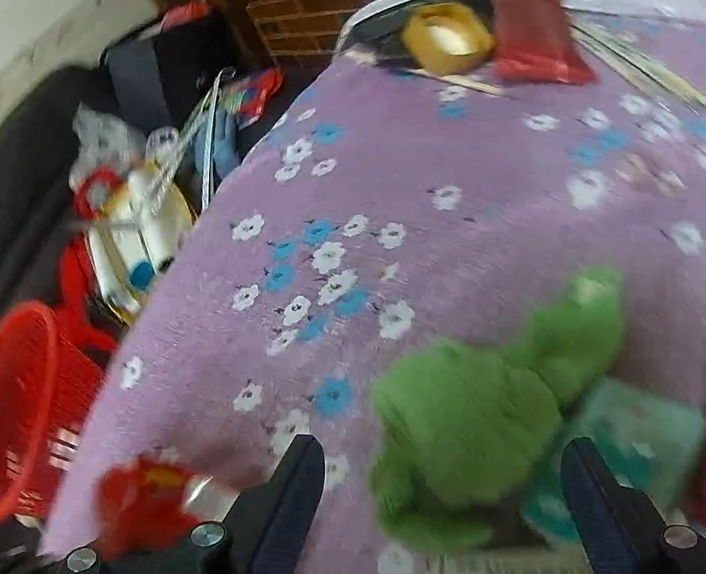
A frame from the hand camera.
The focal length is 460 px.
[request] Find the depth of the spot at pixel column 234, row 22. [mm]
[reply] Around 1065 mm.
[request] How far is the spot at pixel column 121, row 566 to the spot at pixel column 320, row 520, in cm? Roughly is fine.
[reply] The distance is about 15 cm.
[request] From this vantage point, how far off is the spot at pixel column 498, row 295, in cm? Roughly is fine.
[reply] Maybe 24 cm.
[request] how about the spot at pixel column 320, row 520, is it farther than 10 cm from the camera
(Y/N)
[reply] Y
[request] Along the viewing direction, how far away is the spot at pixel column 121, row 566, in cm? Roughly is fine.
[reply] It's about 7 cm away.
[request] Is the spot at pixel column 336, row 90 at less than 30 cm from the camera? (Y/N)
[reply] N
